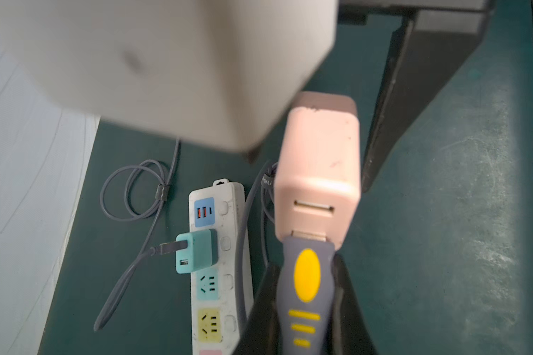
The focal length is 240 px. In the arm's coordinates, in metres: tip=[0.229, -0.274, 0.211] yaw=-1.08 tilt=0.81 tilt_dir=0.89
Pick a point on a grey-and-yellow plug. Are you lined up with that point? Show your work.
Grey-and-yellow plug: at (306, 304)
Where the gripper would land, going straight down: (290, 276)
Gap right in the picture ≈ 0.018 m
Gap up in the picture ≈ 0.002 m
Picture right, in the arm's axes = (cos(yaw), sin(yaw)) = (cos(-1.08), sin(-1.08)) = (0.471, -0.882)
Picture up, in the arm's axes = (-sin(yaw), cos(yaw)) = (0.882, 0.471)
Move = gap right · picture right + gap up · picture up = 0.018 · (0.471, -0.882) + 0.002 · (0.882, 0.471) = (0.010, -0.015) m
New position = tip + move = (0.229, -0.274) + (0.010, -0.015) = (0.239, -0.289) m
Length of the move = √(0.010² + (-0.015)²) = 0.018 m
Lined up (within 0.02 m)? 0.018 < 0.02, so yes
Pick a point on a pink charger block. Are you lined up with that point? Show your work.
Pink charger block: at (317, 165)
Where the gripper would land, going straight down: (290, 276)
Gap right in the picture ≈ 0.022 m
Gap up in the picture ≈ 0.036 m
Picture right, in the arm's axes = (cos(yaw), sin(yaw)) = (cos(-1.08), sin(-1.08)) = (0.471, -0.882)
Picture up, in the arm's axes = (-sin(yaw), cos(yaw)) = (0.882, 0.471)
Move = gap right · picture right + gap up · picture up = 0.022 · (0.471, -0.882) + 0.036 · (0.882, 0.471) = (0.042, -0.002) m
New position = tip + move = (0.229, -0.274) + (0.042, -0.002) = (0.271, -0.276) m
Length of the move = √(0.042² + (-0.002)²) = 0.042 m
Lined up (within 0.02 m)? 0.042 ≥ 0.02, so no
